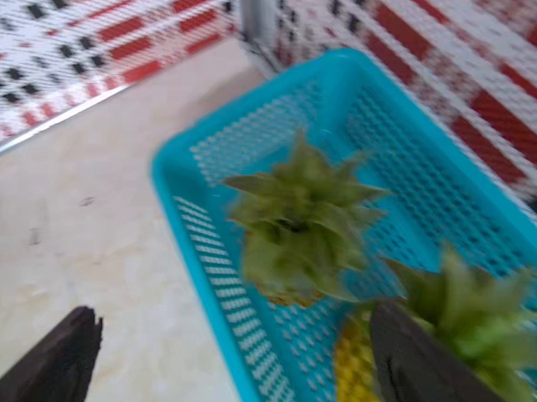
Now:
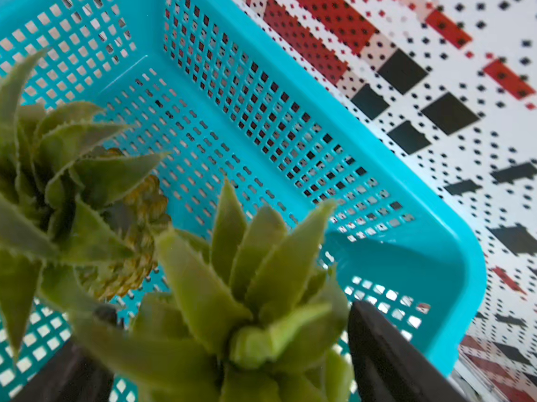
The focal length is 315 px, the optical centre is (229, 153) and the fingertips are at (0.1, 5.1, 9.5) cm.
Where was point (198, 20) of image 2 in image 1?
[384, 117]
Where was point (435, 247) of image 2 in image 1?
out of view
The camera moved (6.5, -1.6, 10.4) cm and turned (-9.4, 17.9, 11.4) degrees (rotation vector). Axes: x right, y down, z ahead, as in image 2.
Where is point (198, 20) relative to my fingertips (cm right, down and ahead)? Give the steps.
In image 1: (384, 117)
Lens distortion: small
With the camera's turn undone = (384, 117) rotated by (9.4, -17.9, -11.4) degrees = (265, 50)
Parallax in x = 265 - 198 = 67 px
Pixels from centre = 265 - 229 = 36 px
Depth = (focal length × move right - pixels from centre × move ahead) / parallax = (315 × 6.5 - 36 × 10.4) / 67 = (2047.5 - 374.4) / 67 = 1673.1 / 67 = 25.0 cm
Right of the camera ≈ -2.5 cm
Down from the camera ≈ -9.9 cm
From the fingertips = (right, down, depth) - fingertips = (-2.5, -9.9, 25.0) - (0.1, 5.1, 9.5) = (-2.6, -15.0, 15.5) cm
Between the fingers? no
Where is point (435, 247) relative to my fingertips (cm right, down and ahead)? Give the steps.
In image 1: out of view, so can't triangulate
Depth by eye ≈ 21.0 cm
Right of the camera ≈ 13.7 cm
Down from the camera ≈ 5.9 cm
From the fingertips = (right, down, depth) - fingertips = (13.7, 5.9, 21.0) - (0.1, 5.1, 9.5) = (13.6, 0.8, 11.5) cm
Between the fingers? no
